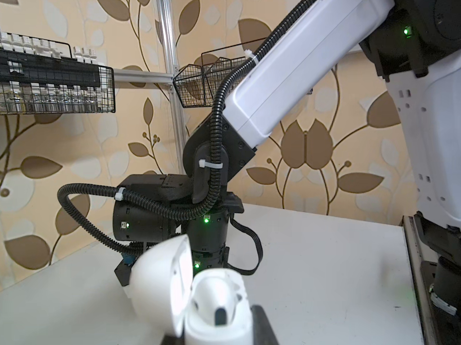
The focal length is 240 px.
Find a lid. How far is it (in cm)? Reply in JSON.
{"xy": [162, 270], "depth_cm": 7.7}
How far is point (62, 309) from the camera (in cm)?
42.7
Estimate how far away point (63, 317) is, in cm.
40.8
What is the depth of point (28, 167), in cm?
54.3
